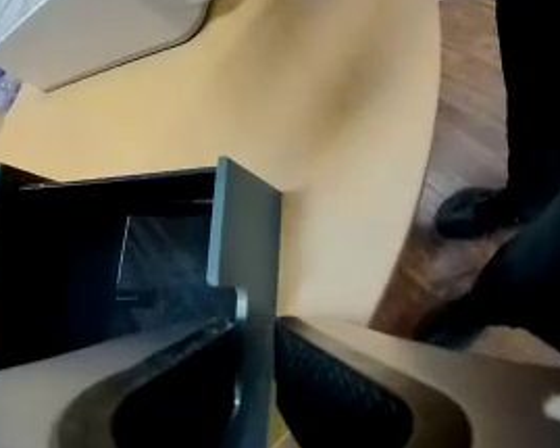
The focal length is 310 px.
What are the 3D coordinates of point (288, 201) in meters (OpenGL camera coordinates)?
(0.004, 0.010, -0.140)

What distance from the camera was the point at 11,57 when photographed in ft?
0.70

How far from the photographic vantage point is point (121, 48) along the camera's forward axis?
203 mm

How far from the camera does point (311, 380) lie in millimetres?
93

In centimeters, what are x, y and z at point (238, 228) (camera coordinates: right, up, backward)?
(-1.6, -0.2, -11.9)

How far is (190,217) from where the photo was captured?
0.15 metres

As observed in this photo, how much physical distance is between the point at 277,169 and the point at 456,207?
0.69 meters

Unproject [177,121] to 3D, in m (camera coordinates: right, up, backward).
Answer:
(-0.064, 0.063, -0.182)

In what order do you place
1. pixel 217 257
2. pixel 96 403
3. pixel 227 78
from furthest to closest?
pixel 227 78, pixel 217 257, pixel 96 403

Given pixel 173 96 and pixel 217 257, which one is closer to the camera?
pixel 217 257

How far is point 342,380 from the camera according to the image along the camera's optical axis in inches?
3.16

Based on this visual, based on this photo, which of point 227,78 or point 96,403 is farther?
point 227,78

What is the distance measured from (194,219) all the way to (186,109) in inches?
2.98

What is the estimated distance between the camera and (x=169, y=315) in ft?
0.51

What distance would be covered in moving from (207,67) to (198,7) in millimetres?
50

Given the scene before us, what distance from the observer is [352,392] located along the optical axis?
7.7 centimetres

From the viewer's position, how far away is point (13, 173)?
0.14m

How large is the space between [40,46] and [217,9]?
171 mm

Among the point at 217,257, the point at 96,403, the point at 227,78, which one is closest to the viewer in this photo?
the point at 96,403

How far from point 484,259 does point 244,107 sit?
0.74 metres

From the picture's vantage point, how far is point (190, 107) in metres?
0.18

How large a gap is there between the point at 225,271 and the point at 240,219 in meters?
0.02
